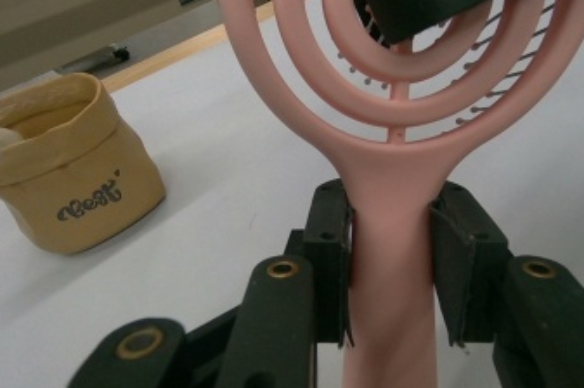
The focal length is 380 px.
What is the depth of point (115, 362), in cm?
5.4
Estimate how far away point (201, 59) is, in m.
0.389
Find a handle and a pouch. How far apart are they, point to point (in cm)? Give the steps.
Handle: pixel (392, 267), depth ≈ 8.8 cm
Pouch: pixel (70, 174), depth ≈ 19.8 cm
Gap across the image ≈ 16.0 cm
Depth gap = 19.8 − 8.8 = 11.0 cm
Straight-line distance = √(gap across the image² + depth gap²) = √(16.0² + 11.0²) = 19.4 cm
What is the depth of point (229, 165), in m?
0.268
